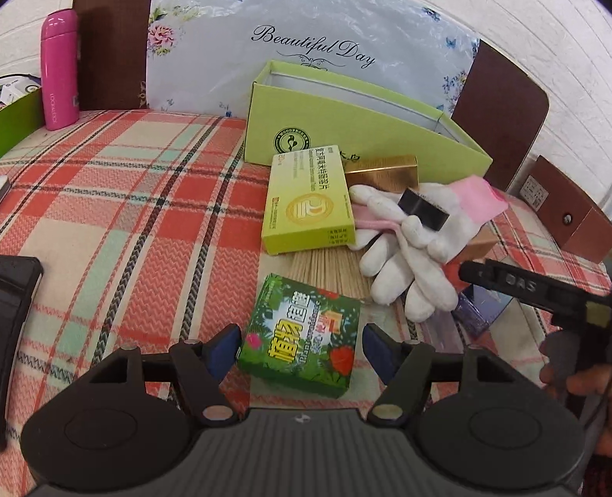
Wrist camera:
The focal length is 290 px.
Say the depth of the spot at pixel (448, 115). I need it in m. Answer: Around 0.389 m.
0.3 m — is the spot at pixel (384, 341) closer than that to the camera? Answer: Yes
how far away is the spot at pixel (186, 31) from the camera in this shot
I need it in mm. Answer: 286 mm or so.
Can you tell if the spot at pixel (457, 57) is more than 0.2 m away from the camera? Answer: Yes
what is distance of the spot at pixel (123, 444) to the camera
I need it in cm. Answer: The camera is 4.0 cm from the spot at pixel (123, 444).
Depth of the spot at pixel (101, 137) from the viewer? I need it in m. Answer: Its depth is about 0.272 m.
